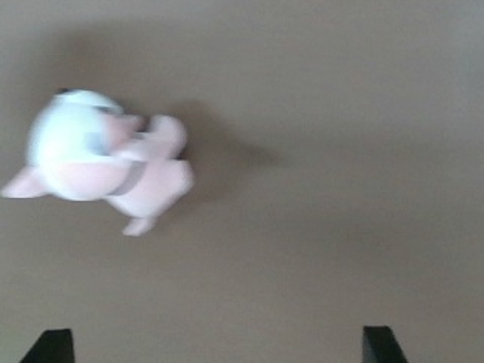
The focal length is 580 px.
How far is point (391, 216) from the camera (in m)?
0.599
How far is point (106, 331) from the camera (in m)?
0.779
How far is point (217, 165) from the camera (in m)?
0.678
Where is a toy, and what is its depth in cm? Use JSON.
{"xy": [89, 153], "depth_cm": 55.5}
